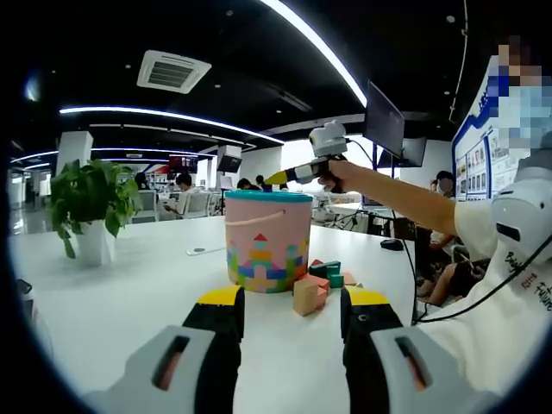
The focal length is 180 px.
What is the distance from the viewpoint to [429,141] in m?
3.222

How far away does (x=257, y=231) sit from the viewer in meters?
0.329

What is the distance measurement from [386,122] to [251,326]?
1224mm

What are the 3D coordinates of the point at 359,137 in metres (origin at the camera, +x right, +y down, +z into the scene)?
(1.930, -1.959, 4.381)

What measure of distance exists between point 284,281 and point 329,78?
3.338 m

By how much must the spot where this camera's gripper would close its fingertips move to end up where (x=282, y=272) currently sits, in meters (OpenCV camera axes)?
(-0.009, 0.075, 0.221)

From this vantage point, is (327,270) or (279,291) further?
(327,270)

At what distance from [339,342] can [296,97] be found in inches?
159.16

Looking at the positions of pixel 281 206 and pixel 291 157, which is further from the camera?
pixel 291 157

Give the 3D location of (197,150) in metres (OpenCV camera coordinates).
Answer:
(-3.492, -2.292, 6.134)

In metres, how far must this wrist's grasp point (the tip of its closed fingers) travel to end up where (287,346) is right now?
0.163

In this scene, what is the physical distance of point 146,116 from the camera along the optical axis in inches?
123.30

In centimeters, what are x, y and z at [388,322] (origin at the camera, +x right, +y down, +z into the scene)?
(4.6, 5.2, 6.2)

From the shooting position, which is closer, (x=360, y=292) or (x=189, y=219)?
(x=360, y=292)

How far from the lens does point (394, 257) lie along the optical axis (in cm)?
54.8

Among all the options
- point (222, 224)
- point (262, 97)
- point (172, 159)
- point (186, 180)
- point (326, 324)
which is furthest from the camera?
point (262, 97)

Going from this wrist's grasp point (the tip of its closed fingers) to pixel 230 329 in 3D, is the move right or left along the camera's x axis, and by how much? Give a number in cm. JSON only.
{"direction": "left", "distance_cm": 2.1}

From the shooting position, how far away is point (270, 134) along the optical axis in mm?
5324

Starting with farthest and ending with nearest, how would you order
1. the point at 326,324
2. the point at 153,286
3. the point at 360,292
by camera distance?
1. the point at 153,286
2. the point at 326,324
3. the point at 360,292

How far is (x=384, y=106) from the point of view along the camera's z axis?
34.58 inches

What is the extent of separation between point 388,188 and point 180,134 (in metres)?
6.475

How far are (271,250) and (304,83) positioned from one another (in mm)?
3419

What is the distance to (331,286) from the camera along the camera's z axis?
1.230 feet

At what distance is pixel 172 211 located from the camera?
2.428 metres

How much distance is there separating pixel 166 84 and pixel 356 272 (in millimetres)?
3140

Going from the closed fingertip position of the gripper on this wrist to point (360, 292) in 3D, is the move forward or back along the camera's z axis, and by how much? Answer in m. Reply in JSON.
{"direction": "back", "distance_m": 0.030}

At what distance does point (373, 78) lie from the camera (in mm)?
2163
